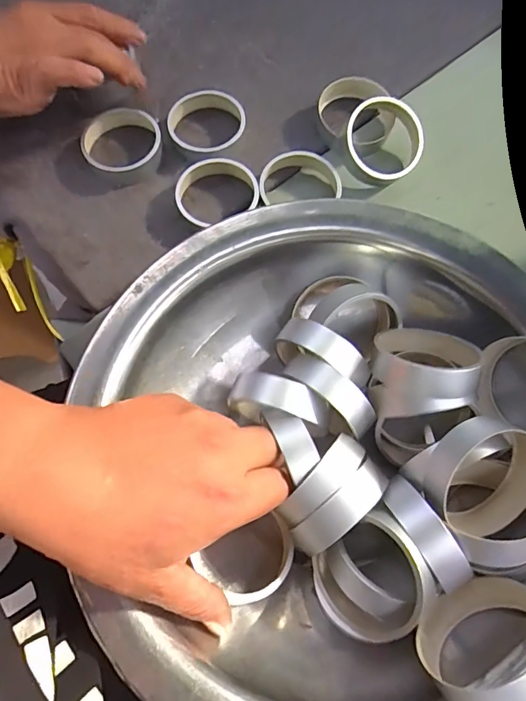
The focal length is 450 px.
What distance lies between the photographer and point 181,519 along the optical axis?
0.656ft

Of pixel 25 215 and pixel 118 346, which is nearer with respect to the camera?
pixel 118 346

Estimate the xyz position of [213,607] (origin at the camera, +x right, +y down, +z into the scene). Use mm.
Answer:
(-26, 134, 235)

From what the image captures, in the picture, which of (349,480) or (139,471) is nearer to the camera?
(139,471)

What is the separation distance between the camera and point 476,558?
23.3 cm

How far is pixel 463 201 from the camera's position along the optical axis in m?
0.36

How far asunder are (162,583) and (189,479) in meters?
0.06

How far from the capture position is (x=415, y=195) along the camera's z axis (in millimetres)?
366

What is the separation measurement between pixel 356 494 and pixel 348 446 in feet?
0.09

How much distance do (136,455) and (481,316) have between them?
0.25m

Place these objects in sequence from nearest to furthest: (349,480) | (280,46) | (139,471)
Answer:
1. (139,471)
2. (349,480)
3. (280,46)

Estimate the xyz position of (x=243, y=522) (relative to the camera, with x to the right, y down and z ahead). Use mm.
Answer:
(-9, 83, 219)

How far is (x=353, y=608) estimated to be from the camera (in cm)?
25.2

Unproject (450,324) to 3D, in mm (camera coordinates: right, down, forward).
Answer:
(133, -19, 321)

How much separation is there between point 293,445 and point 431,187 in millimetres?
242

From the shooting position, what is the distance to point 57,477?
190mm

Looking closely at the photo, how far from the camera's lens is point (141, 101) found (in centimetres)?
40.0

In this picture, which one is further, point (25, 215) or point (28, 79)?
point (25, 215)

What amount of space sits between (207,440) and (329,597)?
0.13 meters

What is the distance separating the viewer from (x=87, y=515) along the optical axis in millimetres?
189

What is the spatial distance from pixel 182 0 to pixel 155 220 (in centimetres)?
23.8

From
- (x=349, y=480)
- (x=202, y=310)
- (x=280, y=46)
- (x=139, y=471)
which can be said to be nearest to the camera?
(x=139, y=471)

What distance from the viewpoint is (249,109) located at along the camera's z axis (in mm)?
399
